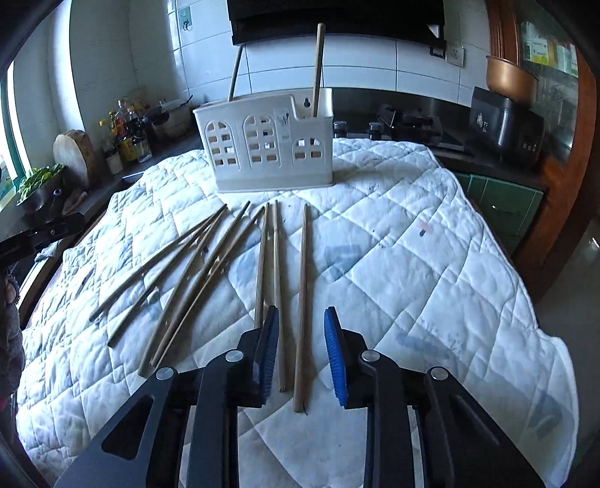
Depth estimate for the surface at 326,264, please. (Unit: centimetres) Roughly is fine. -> about 22 cm
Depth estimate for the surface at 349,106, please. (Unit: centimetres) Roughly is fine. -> about 85 cm
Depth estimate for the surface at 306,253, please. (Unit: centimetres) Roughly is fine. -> about 24 cm
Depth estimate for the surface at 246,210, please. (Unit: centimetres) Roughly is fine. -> about 30 cm
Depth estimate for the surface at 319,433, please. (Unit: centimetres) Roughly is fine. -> about 12 cm
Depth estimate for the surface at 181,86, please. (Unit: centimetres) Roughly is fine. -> about 81 cm
